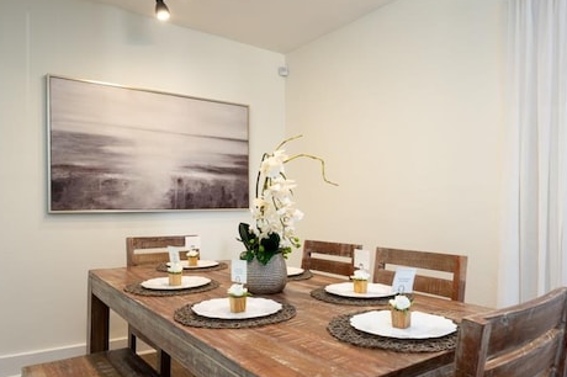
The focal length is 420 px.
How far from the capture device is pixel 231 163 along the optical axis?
11.6 feet

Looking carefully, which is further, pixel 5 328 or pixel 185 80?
pixel 185 80

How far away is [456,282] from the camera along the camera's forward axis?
5.30ft

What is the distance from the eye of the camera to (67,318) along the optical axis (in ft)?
9.27

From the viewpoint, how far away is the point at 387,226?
2871 mm

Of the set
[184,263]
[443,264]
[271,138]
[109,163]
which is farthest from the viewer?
[271,138]

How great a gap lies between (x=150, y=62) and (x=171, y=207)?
1089 millimetres

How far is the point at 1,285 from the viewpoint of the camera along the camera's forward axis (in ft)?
8.67

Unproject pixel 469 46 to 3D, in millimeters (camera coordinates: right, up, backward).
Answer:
(1076, 821, -2435)

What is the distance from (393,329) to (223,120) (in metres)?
2.71

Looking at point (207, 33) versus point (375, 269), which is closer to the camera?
point (375, 269)

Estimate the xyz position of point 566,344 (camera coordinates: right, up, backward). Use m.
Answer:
(0.64, -0.35, -0.92)

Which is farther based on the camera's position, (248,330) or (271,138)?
(271,138)

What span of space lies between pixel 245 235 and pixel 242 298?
37 cm

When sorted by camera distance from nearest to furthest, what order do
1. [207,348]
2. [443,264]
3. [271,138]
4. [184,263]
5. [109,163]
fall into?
[207,348] → [443,264] → [184,263] → [109,163] → [271,138]

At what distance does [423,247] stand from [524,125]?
94cm

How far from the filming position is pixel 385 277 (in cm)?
188

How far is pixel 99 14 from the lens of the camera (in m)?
3.00

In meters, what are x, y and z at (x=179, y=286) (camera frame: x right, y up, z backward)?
(-0.41, -0.38, -1.65)

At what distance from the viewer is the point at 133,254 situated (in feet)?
7.67

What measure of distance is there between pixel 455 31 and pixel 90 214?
103 inches

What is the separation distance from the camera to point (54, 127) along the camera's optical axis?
9.13 ft

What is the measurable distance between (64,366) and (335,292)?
3.72ft
